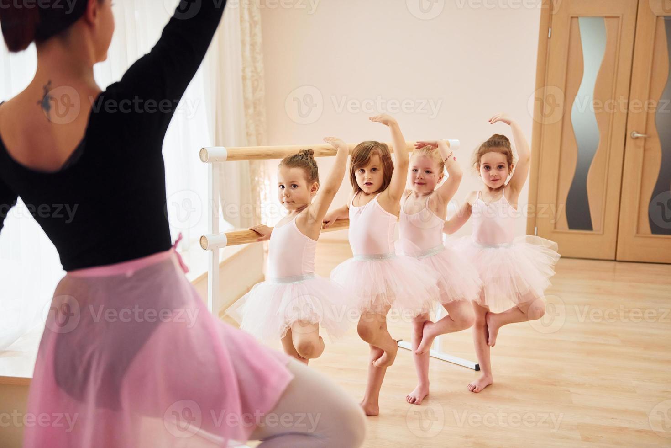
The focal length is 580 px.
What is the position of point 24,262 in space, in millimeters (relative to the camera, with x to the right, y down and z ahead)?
(-1172, 145, 2195)

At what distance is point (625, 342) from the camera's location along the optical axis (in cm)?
298

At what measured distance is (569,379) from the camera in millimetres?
2525

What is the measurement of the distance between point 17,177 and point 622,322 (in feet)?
11.0

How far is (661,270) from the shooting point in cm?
448

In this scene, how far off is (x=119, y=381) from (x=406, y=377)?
6.45 feet

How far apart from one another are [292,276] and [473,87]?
3.55 meters

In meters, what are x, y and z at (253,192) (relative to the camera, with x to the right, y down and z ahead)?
(-0.66, -0.25, 4.68)

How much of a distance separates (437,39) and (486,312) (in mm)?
3127

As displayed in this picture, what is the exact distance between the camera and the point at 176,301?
75cm

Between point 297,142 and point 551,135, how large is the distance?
2.17 metres

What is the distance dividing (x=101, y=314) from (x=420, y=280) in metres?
1.47

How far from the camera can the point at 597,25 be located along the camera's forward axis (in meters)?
4.52

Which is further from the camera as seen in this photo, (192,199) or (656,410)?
(192,199)

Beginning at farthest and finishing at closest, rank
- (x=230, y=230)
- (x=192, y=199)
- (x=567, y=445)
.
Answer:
(x=230, y=230), (x=192, y=199), (x=567, y=445)

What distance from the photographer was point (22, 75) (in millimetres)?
2107

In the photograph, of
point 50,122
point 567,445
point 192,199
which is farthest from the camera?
point 192,199

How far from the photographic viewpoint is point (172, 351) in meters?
0.74

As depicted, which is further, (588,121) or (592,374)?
(588,121)

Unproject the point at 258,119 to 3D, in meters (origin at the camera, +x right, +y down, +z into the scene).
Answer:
(-0.64, -0.87, 4.86)

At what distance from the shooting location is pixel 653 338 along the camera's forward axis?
3.06m

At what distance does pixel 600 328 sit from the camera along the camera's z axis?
3.20 m
